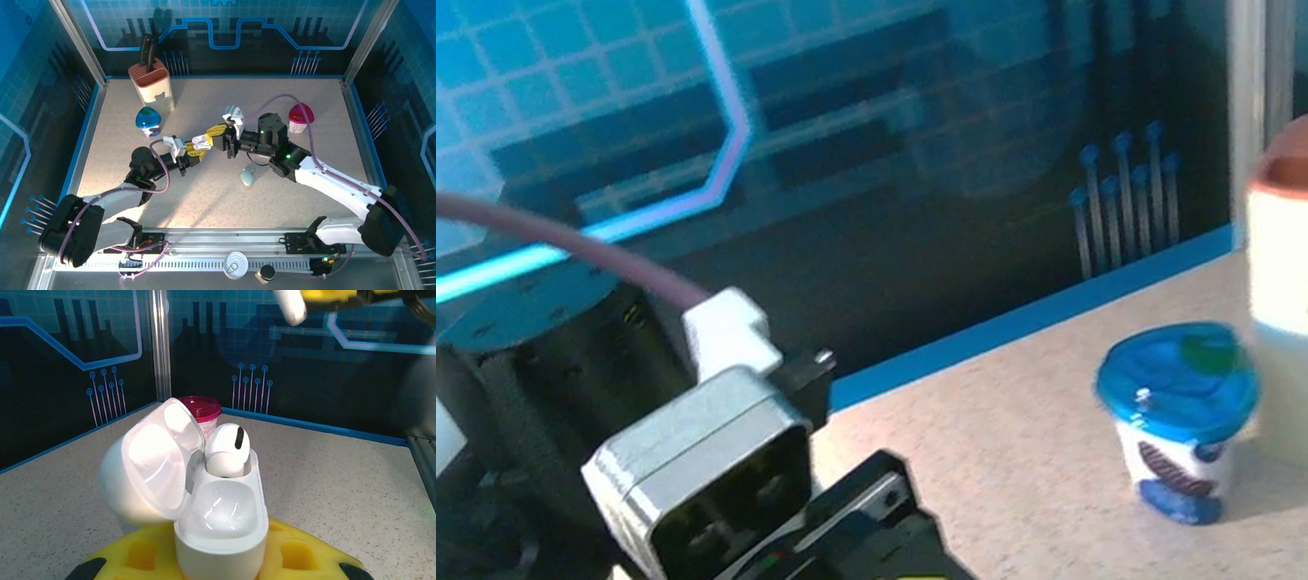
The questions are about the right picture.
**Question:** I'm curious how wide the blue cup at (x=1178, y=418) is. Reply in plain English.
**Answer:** To grasp the blue cup at (x=1178, y=418), the gripper must open about 9.2 centimetres.

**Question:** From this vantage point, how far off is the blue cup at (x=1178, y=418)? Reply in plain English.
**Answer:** The camera's distance to the blue cup at (x=1178, y=418) comes out to 42.3 centimetres.

